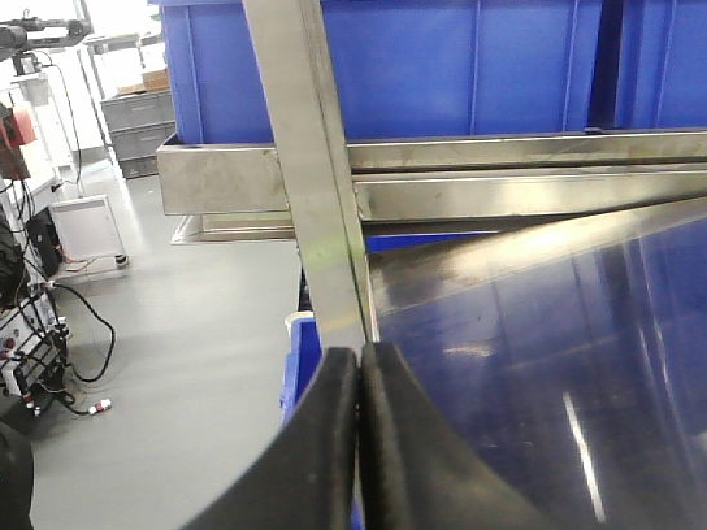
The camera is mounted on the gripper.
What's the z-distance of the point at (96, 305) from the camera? 270.5cm
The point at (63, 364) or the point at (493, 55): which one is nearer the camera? the point at (493, 55)
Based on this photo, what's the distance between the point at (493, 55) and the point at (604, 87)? 15.7cm
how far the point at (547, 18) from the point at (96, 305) 246.1cm
